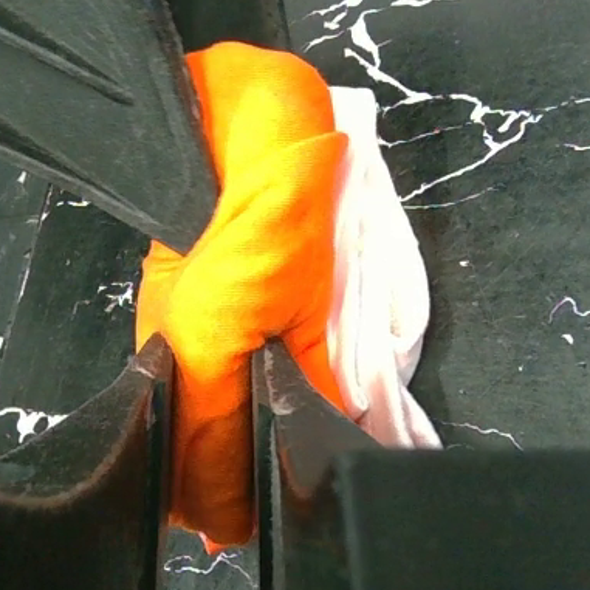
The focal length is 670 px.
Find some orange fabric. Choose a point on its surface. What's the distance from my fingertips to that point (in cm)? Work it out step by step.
Where the fingertips would meet: pixel (218, 349), depth ~ 14.9 cm
Orange fabric: pixel (240, 293), depth ~ 13.0 cm
Ahead = object depth - fingertip depth = 13.0 - 14.9 = -1.9 cm
Right of the fingertips ~ 0.5 cm
Down from the fingertips ~ -1.3 cm
Straight-line distance = sqrt(ahead**2 + right**2 + down**2) = sqrt((-1.9)**2 + 0.5**2 + (-1.3)**2) = 2.4 cm
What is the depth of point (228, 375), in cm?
13.0
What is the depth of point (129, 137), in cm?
13.2
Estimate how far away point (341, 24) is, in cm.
21.0
